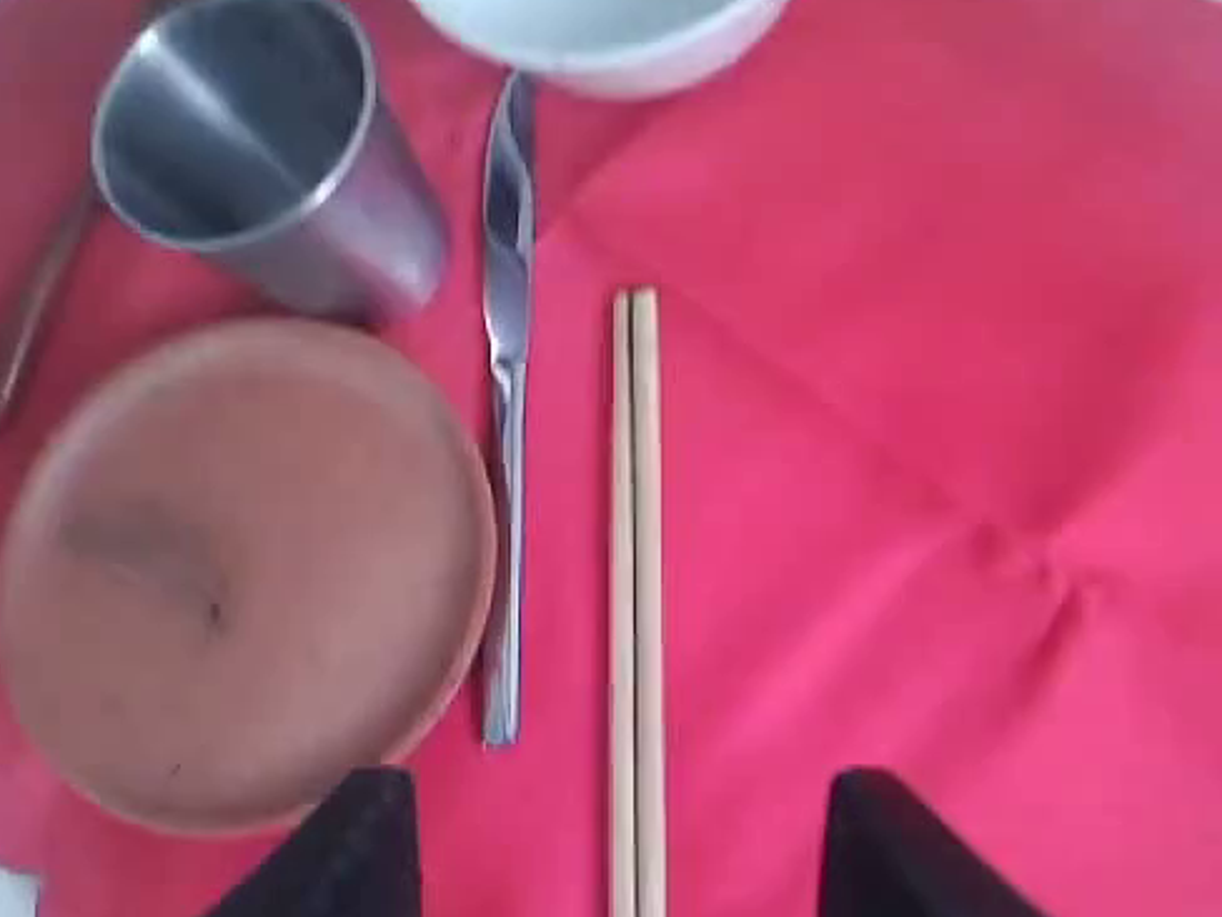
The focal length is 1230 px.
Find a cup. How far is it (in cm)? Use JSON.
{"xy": [251, 149], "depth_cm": 36.3}
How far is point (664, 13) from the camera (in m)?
0.373
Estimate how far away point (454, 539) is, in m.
0.335
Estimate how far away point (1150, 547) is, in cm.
29.5
